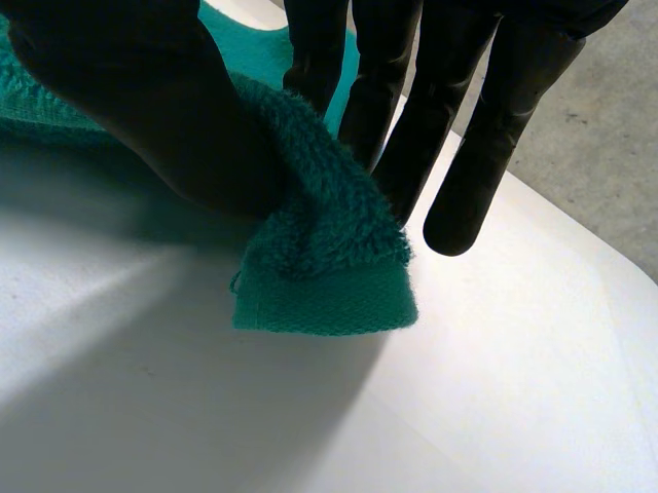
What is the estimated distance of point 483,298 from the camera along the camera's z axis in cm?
26.2

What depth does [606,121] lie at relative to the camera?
0.54 metres

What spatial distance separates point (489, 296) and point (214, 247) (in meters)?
0.19

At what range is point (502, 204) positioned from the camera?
1.476 ft

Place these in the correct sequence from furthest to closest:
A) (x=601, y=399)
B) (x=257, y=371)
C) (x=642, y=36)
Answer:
(x=642, y=36)
(x=601, y=399)
(x=257, y=371)

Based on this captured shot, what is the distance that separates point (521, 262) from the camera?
344 mm

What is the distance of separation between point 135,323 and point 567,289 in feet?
1.17

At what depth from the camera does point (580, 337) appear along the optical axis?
0.30 metres

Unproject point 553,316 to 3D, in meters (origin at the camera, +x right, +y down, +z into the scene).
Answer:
(0.168, 0.054, 0.296)

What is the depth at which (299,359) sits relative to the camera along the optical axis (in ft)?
0.50

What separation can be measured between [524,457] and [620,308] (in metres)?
0.29

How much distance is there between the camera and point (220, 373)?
13.4 cm

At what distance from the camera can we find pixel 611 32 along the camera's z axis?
502 mm

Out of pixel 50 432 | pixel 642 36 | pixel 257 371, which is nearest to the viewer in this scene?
pixel 50 432

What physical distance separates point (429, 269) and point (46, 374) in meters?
0.20

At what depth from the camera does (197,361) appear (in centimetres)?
13.3

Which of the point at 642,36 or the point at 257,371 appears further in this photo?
the point at 642,36

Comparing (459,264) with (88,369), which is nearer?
(88,369)

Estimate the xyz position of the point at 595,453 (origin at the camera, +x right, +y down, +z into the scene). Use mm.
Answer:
(139, 108, 207)

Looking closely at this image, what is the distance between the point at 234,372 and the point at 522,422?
14.5cm

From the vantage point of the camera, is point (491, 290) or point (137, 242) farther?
point (491, 290)

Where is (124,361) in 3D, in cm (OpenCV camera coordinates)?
(-6.1, 3.6, 12.2)

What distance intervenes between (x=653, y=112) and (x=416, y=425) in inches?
22.56
